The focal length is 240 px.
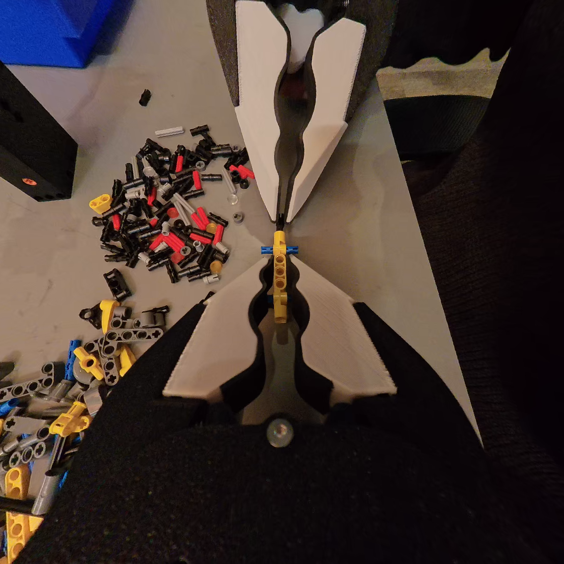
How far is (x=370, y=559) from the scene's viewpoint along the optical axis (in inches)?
1.45

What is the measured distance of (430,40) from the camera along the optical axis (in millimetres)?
213

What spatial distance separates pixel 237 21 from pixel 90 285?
0.577 ft

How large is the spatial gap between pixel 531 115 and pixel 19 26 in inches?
15.51

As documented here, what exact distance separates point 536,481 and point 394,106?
1.237ft

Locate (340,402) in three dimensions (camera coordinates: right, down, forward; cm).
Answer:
(1.5, 3.1, 6.1)

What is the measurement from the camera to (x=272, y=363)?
150 millimetres

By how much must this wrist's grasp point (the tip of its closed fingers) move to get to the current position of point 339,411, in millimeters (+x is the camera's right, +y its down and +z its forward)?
(14, 47, -94)

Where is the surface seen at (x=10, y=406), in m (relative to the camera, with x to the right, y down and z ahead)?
(-0.153, 0.070, 0.133)

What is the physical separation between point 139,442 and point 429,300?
0.17m

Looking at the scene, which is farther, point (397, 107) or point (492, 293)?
point (397, 107)

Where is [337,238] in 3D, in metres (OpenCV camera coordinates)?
(0.042, -0.033, 0.178)

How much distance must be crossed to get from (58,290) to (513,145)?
1.059 ft

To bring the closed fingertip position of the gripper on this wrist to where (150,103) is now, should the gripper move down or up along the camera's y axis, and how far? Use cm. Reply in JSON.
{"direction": "up", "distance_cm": 15.0}

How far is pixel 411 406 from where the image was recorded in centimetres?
6.1

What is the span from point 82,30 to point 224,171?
7.04 inches

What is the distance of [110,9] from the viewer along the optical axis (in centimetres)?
25.5

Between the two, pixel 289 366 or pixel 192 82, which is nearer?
pixel 289 366

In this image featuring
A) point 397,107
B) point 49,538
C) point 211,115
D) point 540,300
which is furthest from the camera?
point 397,107

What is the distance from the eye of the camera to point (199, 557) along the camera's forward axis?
3.7cm

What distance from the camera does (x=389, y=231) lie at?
180 mm

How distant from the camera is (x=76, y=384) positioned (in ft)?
0.45

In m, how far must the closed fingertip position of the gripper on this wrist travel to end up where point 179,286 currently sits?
0.07

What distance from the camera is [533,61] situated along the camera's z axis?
147 millimetres

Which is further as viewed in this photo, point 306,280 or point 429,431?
point 306,280

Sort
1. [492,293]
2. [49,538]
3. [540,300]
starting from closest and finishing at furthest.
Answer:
[49,538], [540,300], [492,293]

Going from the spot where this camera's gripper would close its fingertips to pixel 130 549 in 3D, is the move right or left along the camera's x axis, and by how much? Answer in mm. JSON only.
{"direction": "left", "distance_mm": 24}
